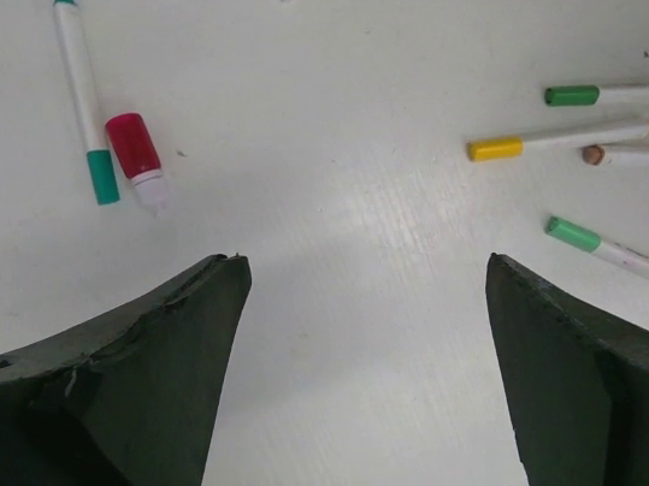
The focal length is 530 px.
Leave the leftmost of the two items and take the other. Which one gets taken, the short red-capped marker seen at (128, 128) or the green marker seen at (564, 230)?
(1) the short red-capped marker
(2) the green marker
(2) the green marker
To push the yellow marker seen at (620, 130) off the farther of the photo's left and right edges, which side of it do I poke, right or left?
(1) right
(2) left
(1) right
If you cropped rows off the bottom of the photo one at a time, which of the yellow marker seen at (620, 130) or the green marker seen at (564, 230) would disappear first?
(1) the green marker
(2) the yellow marker
(1) the green marker
Sweeping your eyes across from the right edge, would the yellow marker seen at (620, 130) be seen before or after the midpoint?
(1) before
(2) after
(1) before
Explaining to a person looking back at the camera: is the short red-capped marker seen at (128, 128) on their left or right relative to the green marker seen at (564, 230)?
(1) left
(2) right
(2) right
